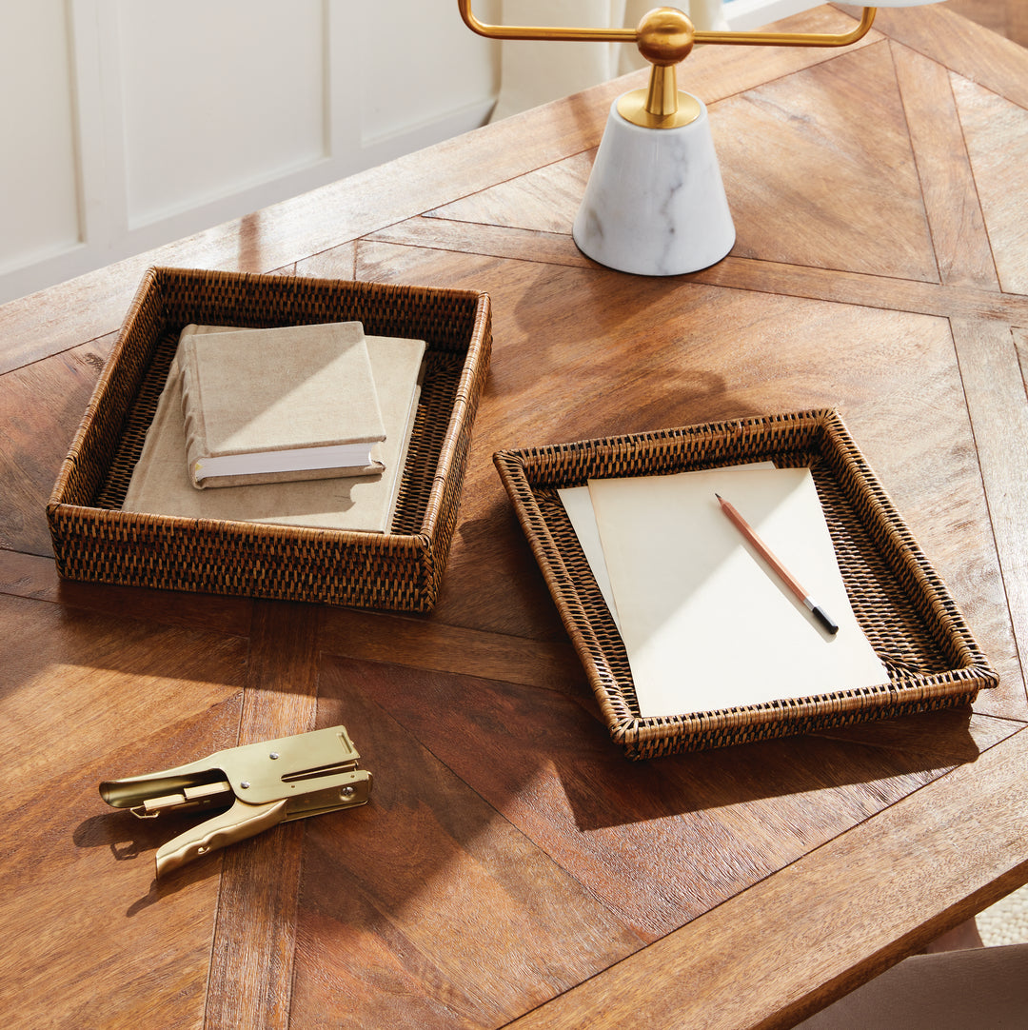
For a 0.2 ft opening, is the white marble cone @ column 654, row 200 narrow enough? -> No
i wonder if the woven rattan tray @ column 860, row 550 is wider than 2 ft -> No
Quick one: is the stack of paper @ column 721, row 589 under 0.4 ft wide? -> No
